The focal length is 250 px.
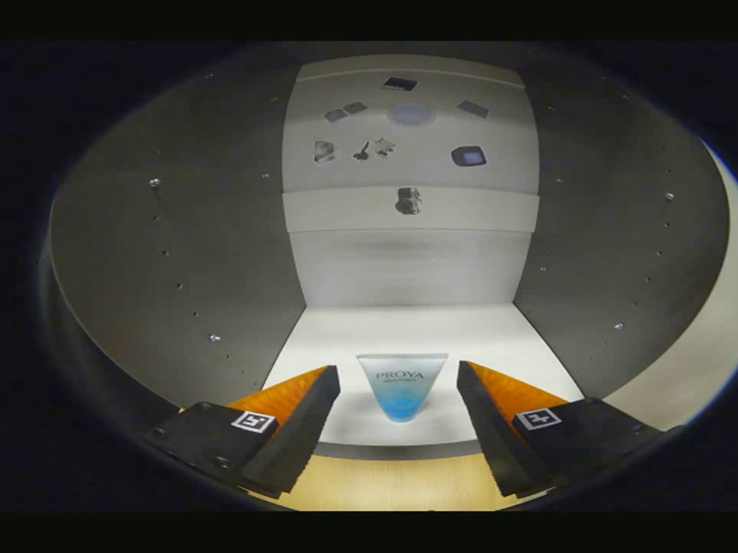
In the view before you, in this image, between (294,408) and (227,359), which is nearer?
(294,408)

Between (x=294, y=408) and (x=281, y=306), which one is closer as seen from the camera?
(x=294, y=408)

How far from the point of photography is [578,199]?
19.2 centimetres

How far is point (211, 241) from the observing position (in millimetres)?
194

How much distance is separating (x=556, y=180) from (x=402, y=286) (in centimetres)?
28.0

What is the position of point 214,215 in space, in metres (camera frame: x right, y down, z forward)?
(-0.145, -0.066, 0.196)

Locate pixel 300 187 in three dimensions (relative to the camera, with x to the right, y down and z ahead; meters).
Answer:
(-0.096, -0.138, 0.316)

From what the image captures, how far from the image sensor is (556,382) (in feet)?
0.68

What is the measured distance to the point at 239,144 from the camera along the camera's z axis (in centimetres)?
20.7

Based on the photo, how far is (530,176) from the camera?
26.7cm

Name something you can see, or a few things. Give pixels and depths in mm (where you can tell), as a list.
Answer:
- tapered blue tube (402, 389)
- smooth white cabinet (409, 326): 345 mm

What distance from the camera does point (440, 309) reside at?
0.38 metres

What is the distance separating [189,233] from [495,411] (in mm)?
242

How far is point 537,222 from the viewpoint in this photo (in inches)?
11.46

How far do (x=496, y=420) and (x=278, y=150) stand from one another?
378mm

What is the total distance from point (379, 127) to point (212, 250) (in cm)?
25.1

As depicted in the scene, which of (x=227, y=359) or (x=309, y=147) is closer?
(x=227, y=359)

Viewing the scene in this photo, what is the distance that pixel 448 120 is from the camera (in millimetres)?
251
